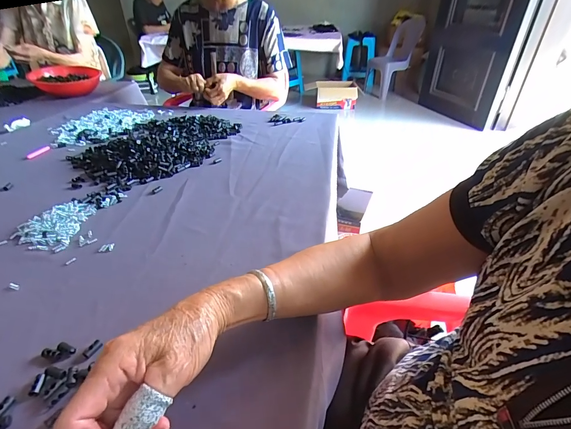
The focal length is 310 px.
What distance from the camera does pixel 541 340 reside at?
198 mm

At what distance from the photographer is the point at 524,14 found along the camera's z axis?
1916mm

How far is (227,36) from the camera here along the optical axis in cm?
105.9

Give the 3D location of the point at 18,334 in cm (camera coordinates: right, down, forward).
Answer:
(-29.9, 13.5, 34.8)

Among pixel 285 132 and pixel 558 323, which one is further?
pixel 285 132

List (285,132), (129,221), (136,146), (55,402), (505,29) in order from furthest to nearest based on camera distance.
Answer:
1. (505,29)
2. (285,132)
3. (136,146)
4. (129,221)
5. (55,402)

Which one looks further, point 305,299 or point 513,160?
point 305,299

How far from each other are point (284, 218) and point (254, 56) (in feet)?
2.74

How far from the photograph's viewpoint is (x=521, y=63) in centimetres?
207.4

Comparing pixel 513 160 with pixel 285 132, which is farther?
pixel 285 132

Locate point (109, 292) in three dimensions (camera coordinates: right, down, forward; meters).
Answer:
(-0.226, 0.100, 0.399)

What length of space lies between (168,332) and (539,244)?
27.6cm

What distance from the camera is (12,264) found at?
17.40 inches

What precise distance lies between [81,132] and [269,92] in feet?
2.12

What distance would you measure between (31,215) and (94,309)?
0.28m

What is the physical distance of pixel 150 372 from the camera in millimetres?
217

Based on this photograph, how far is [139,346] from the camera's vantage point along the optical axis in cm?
21.9

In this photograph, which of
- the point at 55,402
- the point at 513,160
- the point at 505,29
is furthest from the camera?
the point at 505,29

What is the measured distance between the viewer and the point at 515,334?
21.2cm

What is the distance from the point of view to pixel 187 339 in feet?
0.77

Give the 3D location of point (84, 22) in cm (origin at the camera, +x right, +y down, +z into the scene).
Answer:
(-87.3, -83.1, 134.9)

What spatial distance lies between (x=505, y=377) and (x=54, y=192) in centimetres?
73.2

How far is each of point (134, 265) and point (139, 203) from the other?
0.17 meters
